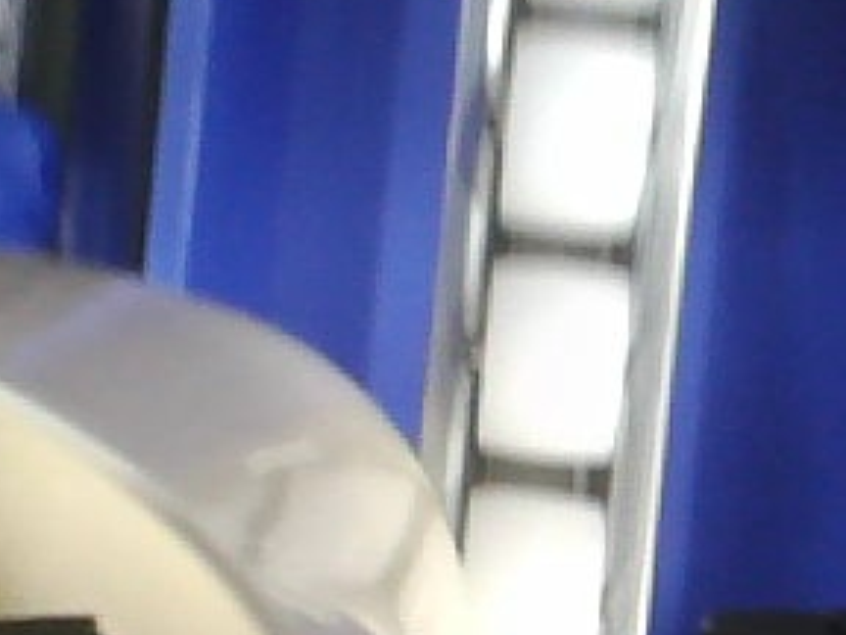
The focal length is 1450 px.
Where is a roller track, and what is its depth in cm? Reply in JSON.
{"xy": [568, 351], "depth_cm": 22.5}
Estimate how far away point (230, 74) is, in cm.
67.9
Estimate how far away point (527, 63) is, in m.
0.227
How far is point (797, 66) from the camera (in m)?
0.743
